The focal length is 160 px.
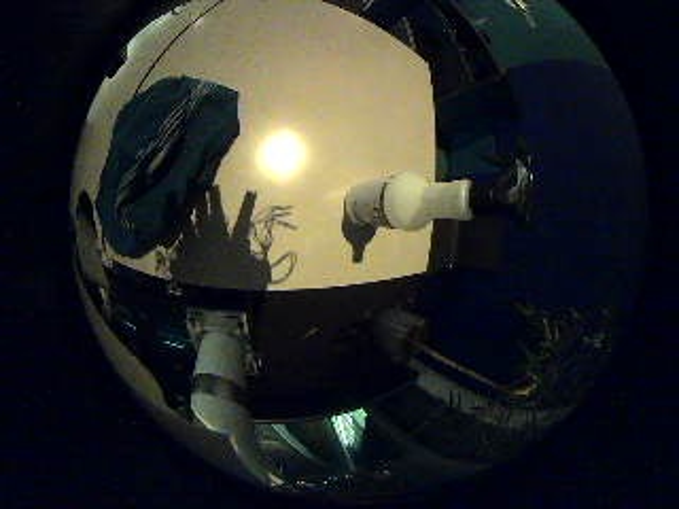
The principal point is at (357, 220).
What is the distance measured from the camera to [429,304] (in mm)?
1552

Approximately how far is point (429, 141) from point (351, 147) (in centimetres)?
29.1

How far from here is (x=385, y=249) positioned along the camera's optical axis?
14.10 inches

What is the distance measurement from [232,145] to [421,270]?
522mm

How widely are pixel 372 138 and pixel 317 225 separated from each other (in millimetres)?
223

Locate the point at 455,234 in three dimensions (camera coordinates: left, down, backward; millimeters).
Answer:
(-794, 170, -1228)

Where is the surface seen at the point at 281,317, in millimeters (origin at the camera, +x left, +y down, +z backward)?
(633, 815, -1045)

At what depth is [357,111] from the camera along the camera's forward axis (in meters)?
0.316

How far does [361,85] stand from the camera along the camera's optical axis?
0.321 m

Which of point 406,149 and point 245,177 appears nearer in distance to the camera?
point 245,177

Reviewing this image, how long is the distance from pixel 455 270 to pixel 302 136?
5.235ft

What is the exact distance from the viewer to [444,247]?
1.138 metres

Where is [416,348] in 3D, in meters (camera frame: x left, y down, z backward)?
(-0.559, 1.348, -1.241)

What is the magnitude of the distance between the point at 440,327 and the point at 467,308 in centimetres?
44.5

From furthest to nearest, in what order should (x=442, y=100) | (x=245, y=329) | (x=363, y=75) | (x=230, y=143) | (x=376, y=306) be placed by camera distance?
(x=376, y=306)
(x=442, y=100)
(x=363, y=75)
(x=245, y=329)
(x=230, y=143)

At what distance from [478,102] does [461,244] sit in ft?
3.632

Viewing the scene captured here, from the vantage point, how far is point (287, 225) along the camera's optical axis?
24.9 cm

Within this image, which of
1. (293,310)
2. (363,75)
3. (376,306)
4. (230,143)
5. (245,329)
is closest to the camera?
(230,143)

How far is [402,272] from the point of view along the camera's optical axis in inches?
15.33

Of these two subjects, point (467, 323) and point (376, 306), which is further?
point (376, 306)

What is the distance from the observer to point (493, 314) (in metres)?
0.934

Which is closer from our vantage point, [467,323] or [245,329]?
[245,329]

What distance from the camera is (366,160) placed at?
0.328 metres
